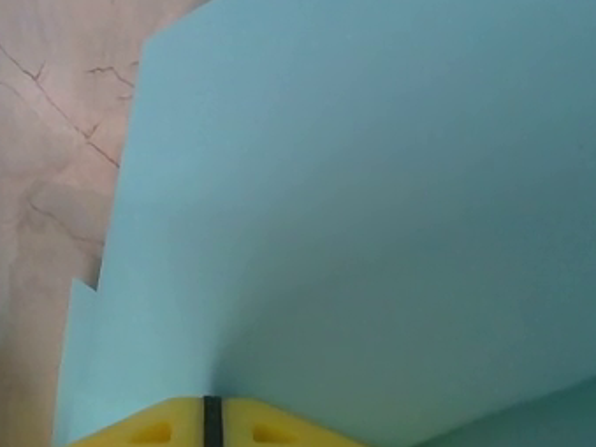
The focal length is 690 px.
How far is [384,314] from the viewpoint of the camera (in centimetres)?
7.7

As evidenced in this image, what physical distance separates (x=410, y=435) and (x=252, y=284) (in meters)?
0.025

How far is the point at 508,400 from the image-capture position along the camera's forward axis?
71mm

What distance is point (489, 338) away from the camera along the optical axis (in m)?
0.071

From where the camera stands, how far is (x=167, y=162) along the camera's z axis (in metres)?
0.091

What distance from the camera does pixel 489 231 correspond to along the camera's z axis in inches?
2.67

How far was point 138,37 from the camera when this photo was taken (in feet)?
0.290

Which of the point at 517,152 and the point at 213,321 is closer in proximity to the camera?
the point at 517,152

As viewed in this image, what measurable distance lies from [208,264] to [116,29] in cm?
3.4

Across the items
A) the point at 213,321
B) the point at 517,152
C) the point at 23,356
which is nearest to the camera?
the point at 517,152

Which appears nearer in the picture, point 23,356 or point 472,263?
point 472,263

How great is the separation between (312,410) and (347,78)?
1.60 inches

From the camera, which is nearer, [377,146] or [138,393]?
[377,146]

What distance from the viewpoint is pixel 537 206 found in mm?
65

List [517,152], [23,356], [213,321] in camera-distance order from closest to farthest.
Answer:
1. [517,152]
2. [213,321]
3. [23,356]

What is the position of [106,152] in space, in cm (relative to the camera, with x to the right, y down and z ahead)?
(-2.8, -1.0, 9.8)

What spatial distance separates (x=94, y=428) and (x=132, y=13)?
2.80 inches

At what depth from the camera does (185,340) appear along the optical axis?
0.098 m

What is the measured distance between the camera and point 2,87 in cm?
11.0

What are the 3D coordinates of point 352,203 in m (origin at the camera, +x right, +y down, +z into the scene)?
(0.006, -0.002, 0.076)

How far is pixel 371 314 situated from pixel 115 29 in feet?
0.165

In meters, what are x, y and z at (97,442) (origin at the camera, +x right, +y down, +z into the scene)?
(-0.022, 0.024, 0.076)
